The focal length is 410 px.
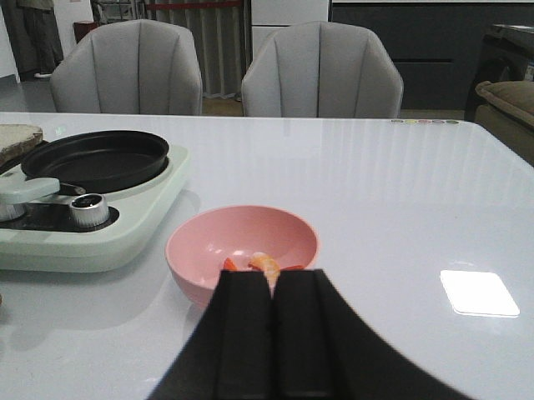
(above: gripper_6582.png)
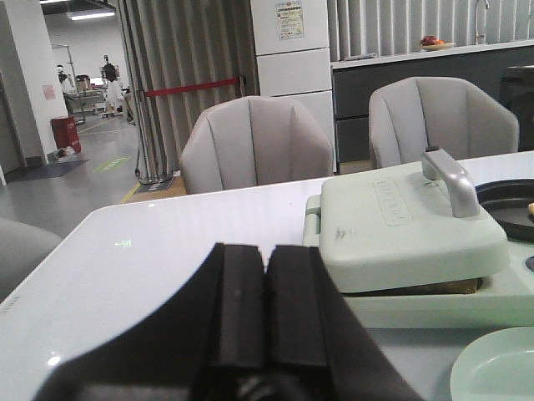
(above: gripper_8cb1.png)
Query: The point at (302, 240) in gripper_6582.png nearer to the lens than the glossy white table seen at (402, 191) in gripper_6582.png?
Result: Yes.
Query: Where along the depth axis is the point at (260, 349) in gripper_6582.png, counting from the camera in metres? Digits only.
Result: 0.081
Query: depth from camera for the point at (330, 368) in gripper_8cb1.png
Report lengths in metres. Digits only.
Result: 0.068
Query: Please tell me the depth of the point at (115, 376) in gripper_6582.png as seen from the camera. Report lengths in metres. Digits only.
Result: 0.301
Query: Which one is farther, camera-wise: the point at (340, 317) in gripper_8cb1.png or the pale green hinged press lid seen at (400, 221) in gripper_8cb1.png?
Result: pale green hinged press lid seen at (400, 221) in gripper_8cb1.png
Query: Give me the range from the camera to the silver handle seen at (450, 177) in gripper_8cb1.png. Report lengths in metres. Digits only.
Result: 0.391
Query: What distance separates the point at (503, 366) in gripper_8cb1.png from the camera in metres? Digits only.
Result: 0.339
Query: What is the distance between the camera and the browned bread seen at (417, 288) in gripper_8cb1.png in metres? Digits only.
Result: 0.362
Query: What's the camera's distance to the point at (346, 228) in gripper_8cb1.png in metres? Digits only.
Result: 0.420
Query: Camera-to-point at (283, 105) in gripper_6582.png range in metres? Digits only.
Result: 1.268
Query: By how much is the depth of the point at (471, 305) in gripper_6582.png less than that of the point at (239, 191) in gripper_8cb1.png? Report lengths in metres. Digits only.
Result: 0.554
